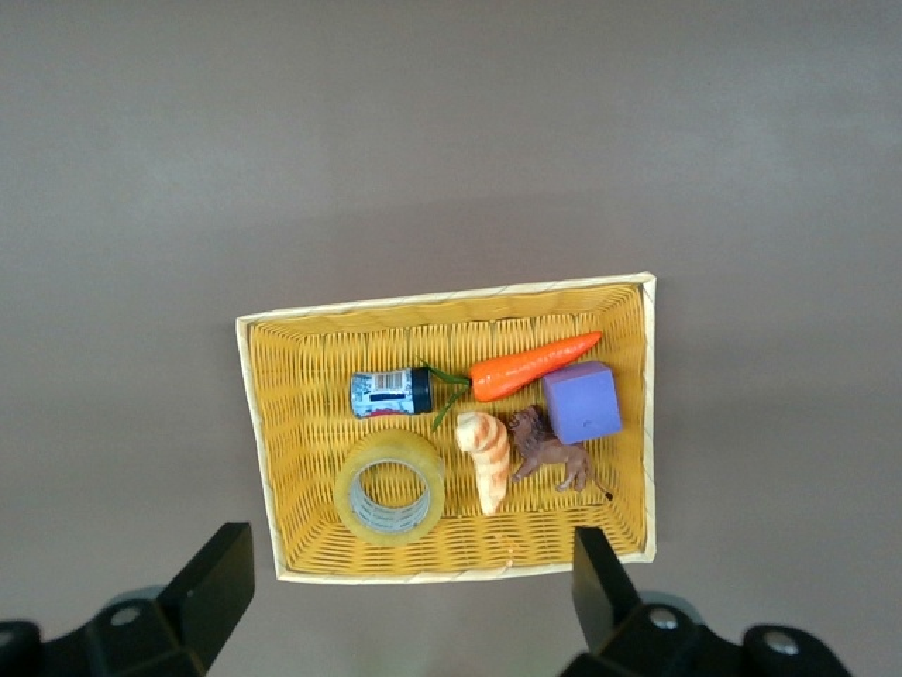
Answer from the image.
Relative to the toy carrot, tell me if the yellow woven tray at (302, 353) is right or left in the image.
Left

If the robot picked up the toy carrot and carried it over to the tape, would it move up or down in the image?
Down

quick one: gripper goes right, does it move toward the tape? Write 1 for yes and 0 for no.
0

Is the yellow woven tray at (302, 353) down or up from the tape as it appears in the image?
Up

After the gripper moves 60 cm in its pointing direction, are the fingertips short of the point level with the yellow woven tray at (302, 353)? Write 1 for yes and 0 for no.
0

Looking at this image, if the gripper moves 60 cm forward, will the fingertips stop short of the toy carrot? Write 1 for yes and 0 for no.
0

